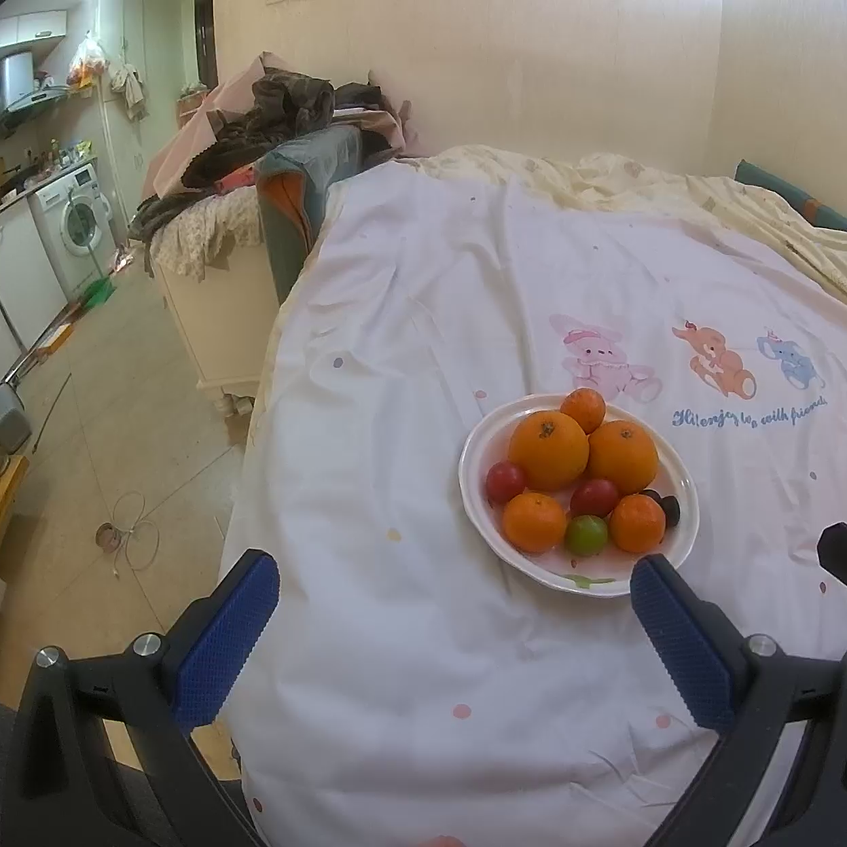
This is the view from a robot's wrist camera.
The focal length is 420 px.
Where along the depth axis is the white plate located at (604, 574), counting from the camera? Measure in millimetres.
approximately 278mm
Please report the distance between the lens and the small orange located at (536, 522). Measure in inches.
approximately 10.9in
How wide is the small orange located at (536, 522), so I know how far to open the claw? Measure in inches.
approximately 1.7in
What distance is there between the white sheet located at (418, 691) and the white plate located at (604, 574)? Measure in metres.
approximately 0.153m
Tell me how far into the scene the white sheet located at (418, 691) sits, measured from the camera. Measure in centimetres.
approximately 21.2cm
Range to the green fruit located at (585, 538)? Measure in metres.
approximately 0.284m
